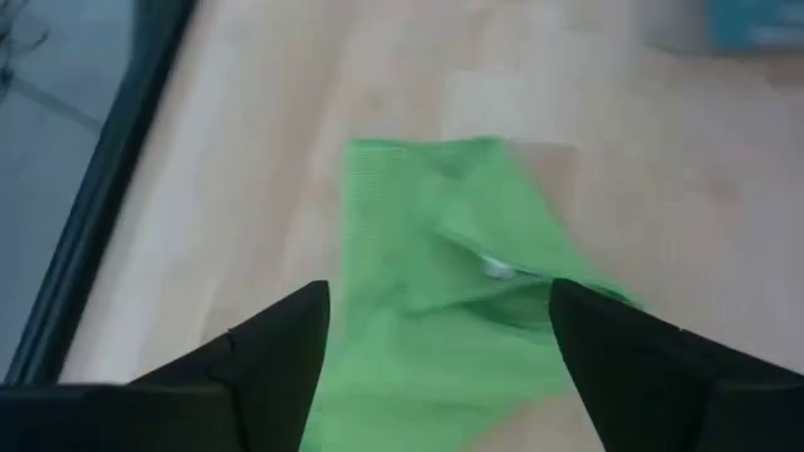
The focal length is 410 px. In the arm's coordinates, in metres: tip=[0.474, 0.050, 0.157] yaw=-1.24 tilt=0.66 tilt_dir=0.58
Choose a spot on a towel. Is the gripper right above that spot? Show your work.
Towel: pixel (439, 301)
Spot straight below the gripper: (469, 326)
Offset right in the picture ≈ -0.018 m
Offset up in the picture ≈ 0.016 m
Picture right, in the arm's axes = (cos(yaw), sin(yaw)) = (cos(-1.24), sin(-1.24)) = (0.325, -0.946)
Picture up, in the arm's axes = (-sin(yaw), cos(yaw)) = (0.946, 0.325)
Move = offset right × picture right + offset up × picture up = -0.018 × (0.325, -0.946) + 0.016 × (0.946, 0.325) = (0.009, 0.022) m
New position = tip + move = (0.474, 0.050) + (0.009, 0.022) = (0.483, 0.072) m
Length of the move = √(0.009² + 0.022²) = 0.024 m
Lined up (within 0.02 m)? 0.024 ≥ 0.02, so no
